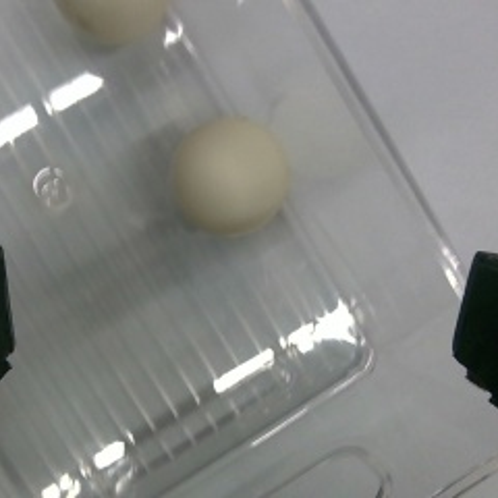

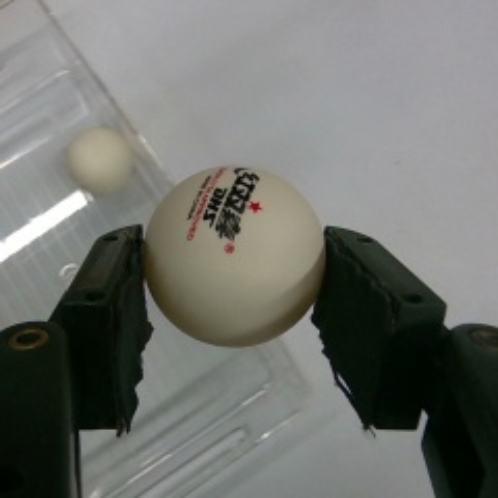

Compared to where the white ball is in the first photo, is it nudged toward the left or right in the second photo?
Left.

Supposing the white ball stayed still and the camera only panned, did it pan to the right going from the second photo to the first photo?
No.

